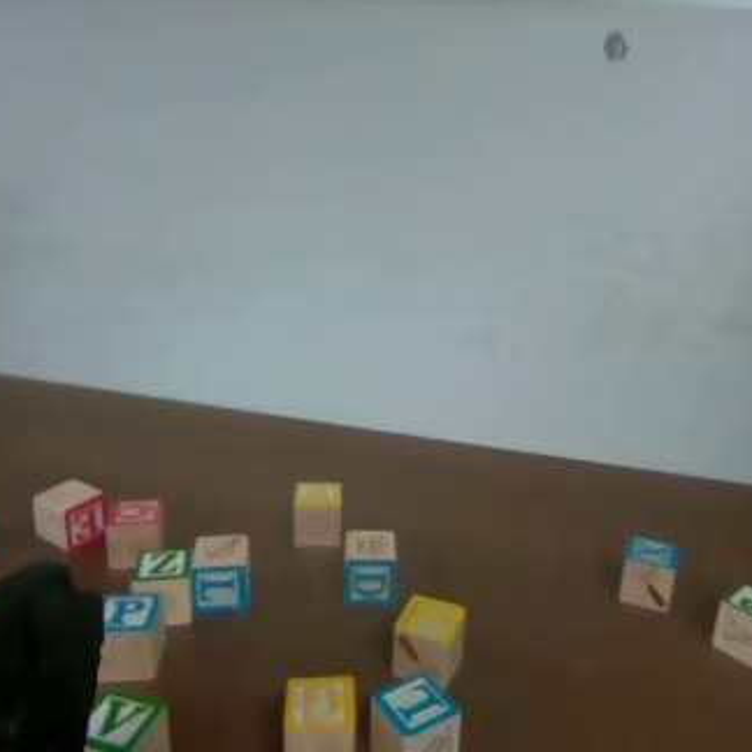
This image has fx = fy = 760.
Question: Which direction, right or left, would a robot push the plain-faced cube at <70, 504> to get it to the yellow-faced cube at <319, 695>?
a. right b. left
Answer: a. right

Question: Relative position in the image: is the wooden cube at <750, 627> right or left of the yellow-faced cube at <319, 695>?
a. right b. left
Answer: a. right

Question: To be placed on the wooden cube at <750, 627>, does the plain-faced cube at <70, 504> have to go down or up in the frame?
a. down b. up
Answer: a. down

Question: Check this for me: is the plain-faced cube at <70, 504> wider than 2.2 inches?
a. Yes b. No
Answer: b. No

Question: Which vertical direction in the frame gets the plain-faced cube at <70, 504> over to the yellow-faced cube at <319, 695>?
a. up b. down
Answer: b. down

